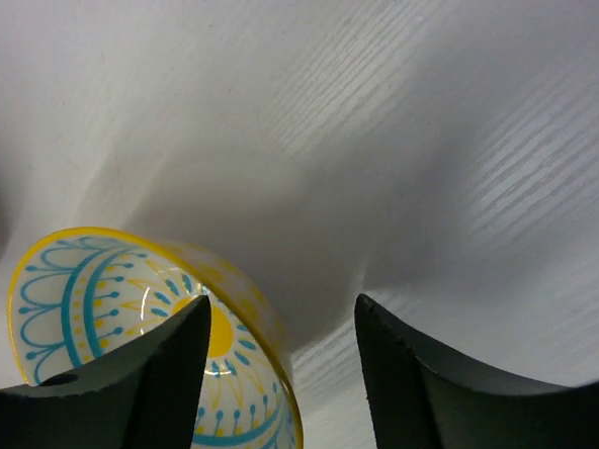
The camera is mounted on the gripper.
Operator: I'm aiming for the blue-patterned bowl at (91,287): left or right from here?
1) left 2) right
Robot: 1) left
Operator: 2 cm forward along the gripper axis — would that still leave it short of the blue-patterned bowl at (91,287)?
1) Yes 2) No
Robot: 2) No
